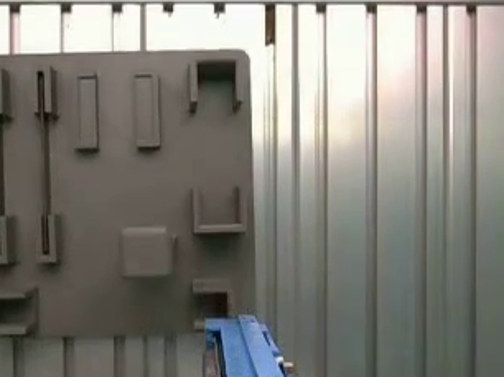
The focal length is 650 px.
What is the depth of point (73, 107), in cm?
49.3
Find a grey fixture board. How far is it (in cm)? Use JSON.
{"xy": [119, 153], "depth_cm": 50.0}
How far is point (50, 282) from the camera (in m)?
0.501
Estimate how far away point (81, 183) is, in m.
0.500
